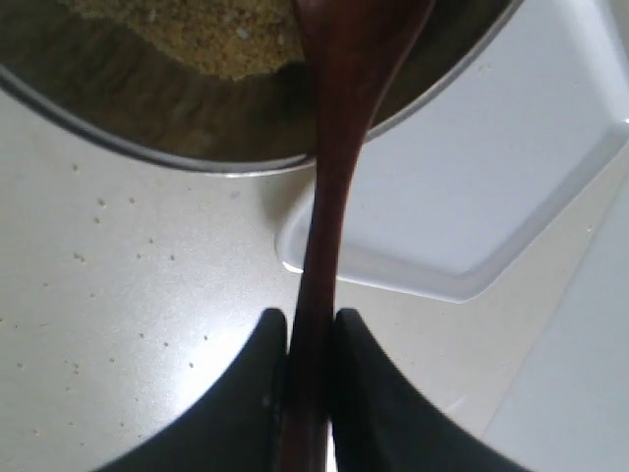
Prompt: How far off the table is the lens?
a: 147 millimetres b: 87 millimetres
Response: a

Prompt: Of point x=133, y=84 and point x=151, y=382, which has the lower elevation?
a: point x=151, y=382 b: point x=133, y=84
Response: a

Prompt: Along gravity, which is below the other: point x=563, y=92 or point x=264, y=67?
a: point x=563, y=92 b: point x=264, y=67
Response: a

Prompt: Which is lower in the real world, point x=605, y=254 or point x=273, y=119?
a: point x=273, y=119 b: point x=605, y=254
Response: b

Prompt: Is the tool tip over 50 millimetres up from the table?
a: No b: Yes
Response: b

